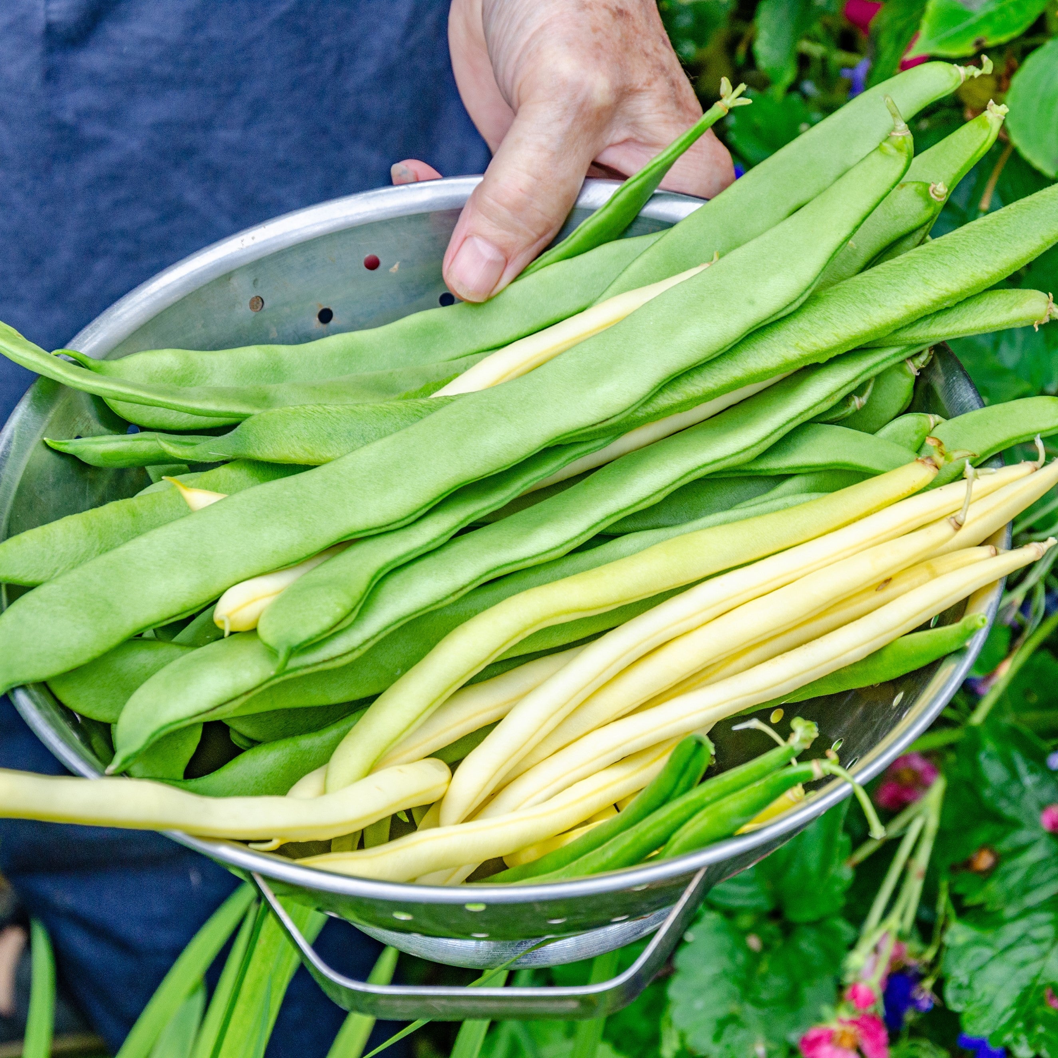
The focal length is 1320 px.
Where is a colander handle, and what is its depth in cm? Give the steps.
Location: (495, 999)
Opposite edges: (320, 986), (663, 964)
Apparent span = sqrt((663 - 320)**2 + (986 - 964)**2) = 344 px
Real span ~ 9.7 cm
Distance = focal length * real span / apparent span = 1320 * 9.7 / 344 = 37.2 cm
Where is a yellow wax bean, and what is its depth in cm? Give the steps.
Location: (598, 600)
Opposite edges: (331, 757), (928, 460)
Apparent span = sqrt((928 - 331)**2 + (757 - 460)**2) = 667 px
Real span ~ 18.1 cm
Distance = focal length * real span / apparent span = 1320 * 18.1 / 667 = 35.8 cm
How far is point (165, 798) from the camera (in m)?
0.314
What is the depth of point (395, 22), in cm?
51.8
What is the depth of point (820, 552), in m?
0.362
